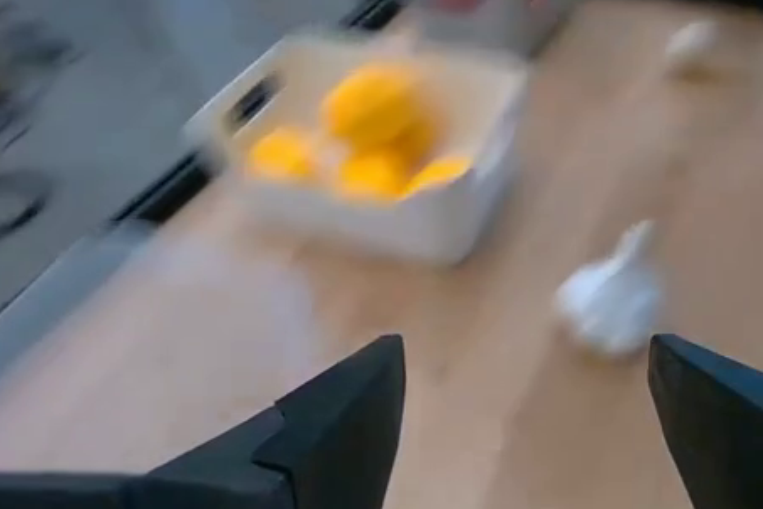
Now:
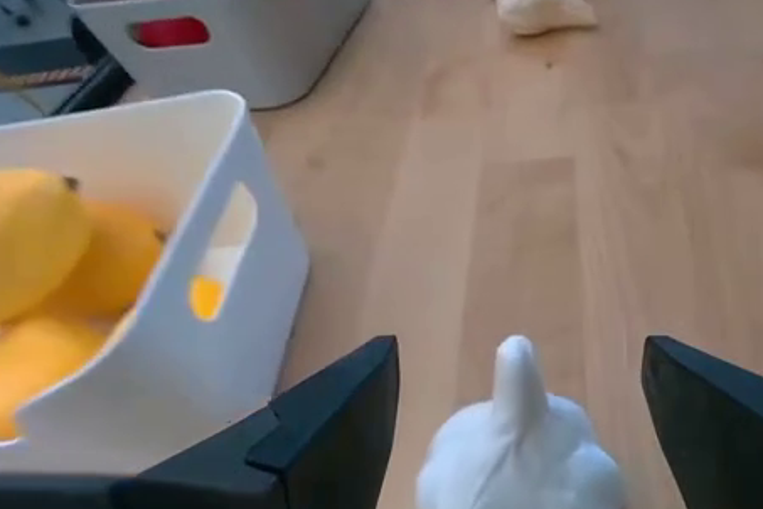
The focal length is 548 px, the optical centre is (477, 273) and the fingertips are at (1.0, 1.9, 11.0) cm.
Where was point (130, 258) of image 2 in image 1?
[424, 136]
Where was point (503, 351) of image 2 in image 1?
[632, 230]
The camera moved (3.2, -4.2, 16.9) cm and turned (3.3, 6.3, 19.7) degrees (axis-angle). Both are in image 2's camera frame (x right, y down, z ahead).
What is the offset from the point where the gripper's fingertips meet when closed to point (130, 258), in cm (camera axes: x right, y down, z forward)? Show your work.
Match in image 1: (424, 136)
Lens distortion: small
Corrected for the turn = (424, 136) rotated by (-3.3, -6.3, -19.7) degrees = (326, 202)
Parallax in x = 326 - 130 = 196 px
Pixels from centre = 326 - 477 = -151 px
Depth = (focal length · move right - pixels from centre · move ahead) / parallax = (548 · 3.2 - (-151) · 16.9) / 196 = (1753.6 - (-2551.9)) / 196 = 4305.5 / 196 = 22.0 cm
Right of the camera = (x - centre x) · depth / focal length = (130 - 477) · 22.0 / 548 = -13.9 cm
Down from the camera = (y - centre y) · depth / focal length = (258 - 273) · 22.0 / 548 = -0.6 cm
Offset = (right, down, depth) - fingertips = (-13.9, -0.6, 22.0) - (1.0, 1.9, 11.0) = (-14.9, -2.5, 11.0) cm
Between the fingers? no
